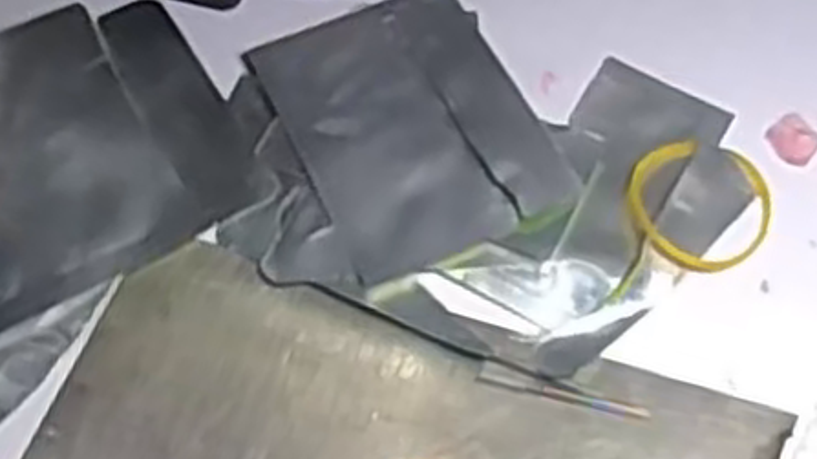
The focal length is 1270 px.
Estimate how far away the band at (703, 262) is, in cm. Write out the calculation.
Opposite edges: (625, 205), (773, 205)
Real span ≈ 4.1 cm
Span in the image = 773 − 625 = 148 px
Depth = focal length × real span ÷ span in the image = 1270 × 4.1 ÷ 148 = 35.2 cm
